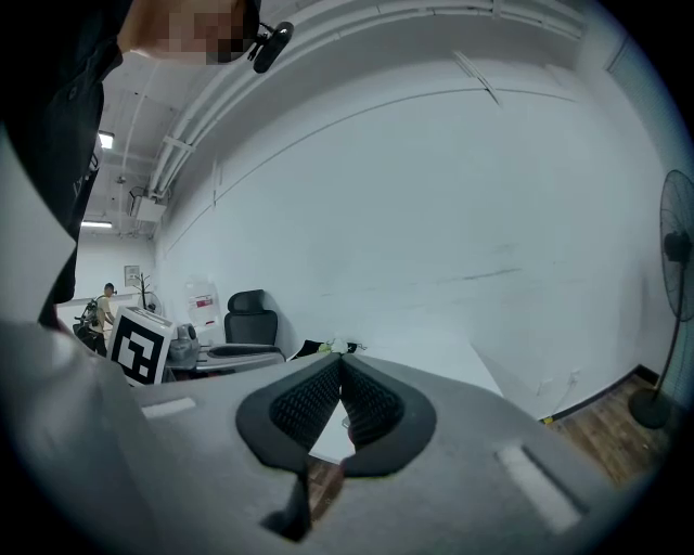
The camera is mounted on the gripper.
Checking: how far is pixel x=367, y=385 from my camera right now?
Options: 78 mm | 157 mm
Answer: 78 mm
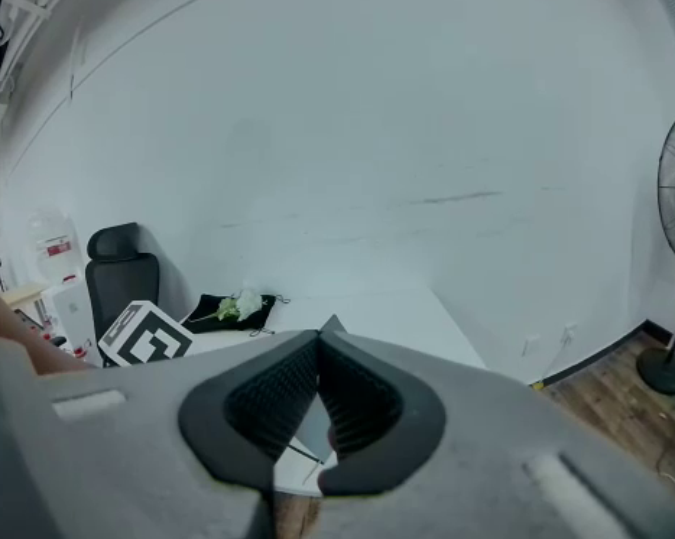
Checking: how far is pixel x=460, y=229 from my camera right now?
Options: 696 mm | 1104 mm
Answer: 696 mm
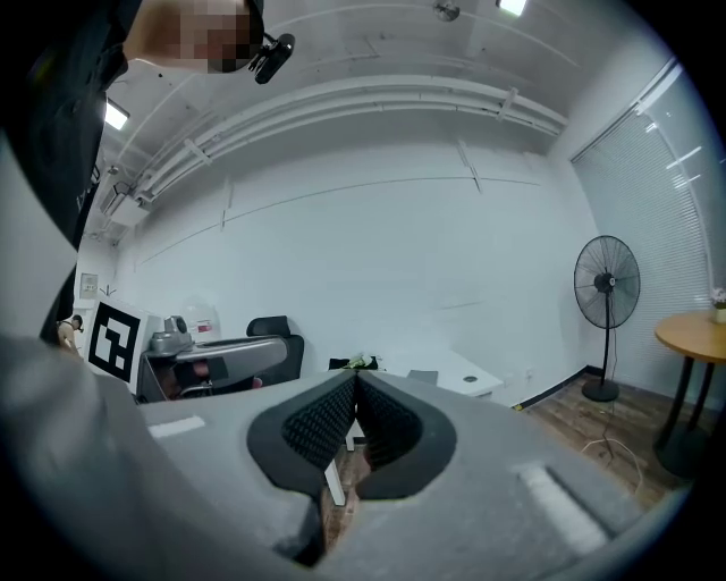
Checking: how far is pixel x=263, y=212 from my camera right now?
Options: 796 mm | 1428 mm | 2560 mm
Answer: 1428 mm
